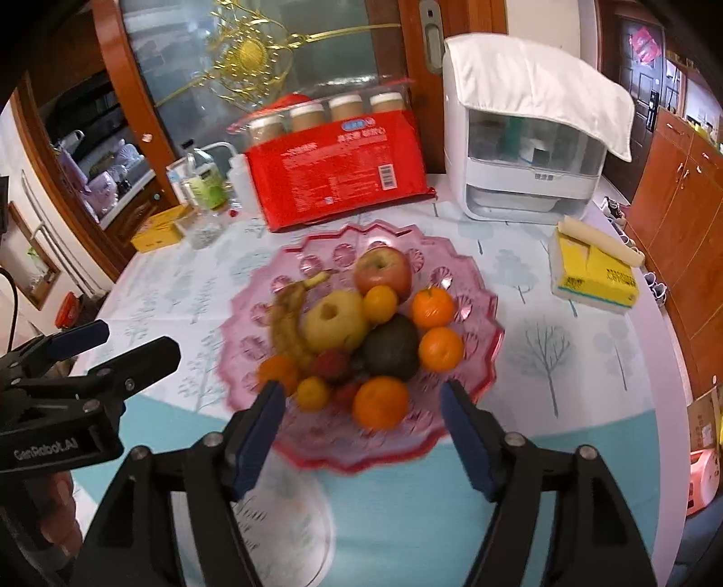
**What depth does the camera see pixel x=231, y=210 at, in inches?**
21.0 inches.

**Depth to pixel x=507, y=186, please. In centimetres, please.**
32.4 centimetres.

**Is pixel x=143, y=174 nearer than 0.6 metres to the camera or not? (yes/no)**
No.

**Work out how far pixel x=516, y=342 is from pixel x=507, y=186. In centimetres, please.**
21.8 centimetres.

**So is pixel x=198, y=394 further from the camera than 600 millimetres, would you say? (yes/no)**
No.

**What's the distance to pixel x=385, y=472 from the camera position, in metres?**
0.227 metres.

